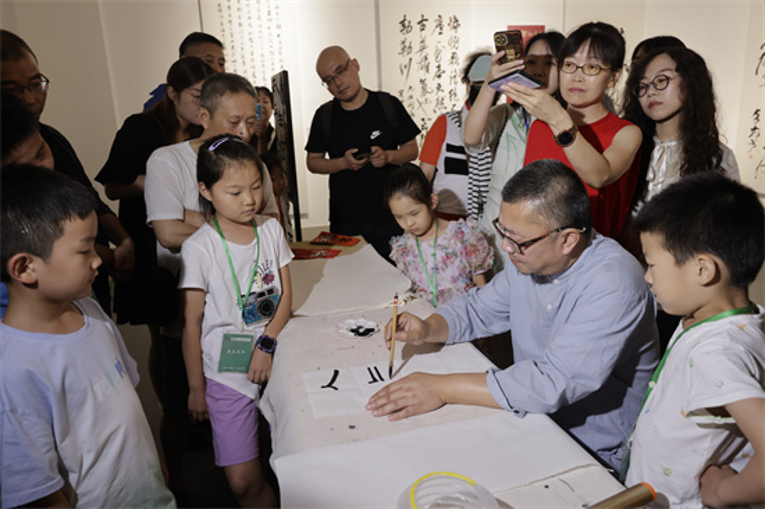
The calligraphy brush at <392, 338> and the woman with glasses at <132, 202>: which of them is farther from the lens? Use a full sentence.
Of the calligraphy brush at <392, 338> and the woman with glasses at <132, 202>, the more remote from the camera is the woman with glasses.

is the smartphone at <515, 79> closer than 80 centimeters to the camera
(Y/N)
N.

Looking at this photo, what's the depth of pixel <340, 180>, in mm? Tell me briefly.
Along the camera's viewing axis, pixel <340, 180> is 2649 millimeters out.

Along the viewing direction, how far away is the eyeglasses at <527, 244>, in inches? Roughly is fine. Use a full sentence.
The estimated depth of the eyeglasses at <527, 244> from the camera is 50 inches.

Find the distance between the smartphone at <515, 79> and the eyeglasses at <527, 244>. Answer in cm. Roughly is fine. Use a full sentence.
Between the smartphone at <515, 79> and the eyeglasses at <527, 244>, the distance is 60 centimeters.

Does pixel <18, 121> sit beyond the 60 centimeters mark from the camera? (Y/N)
Y.

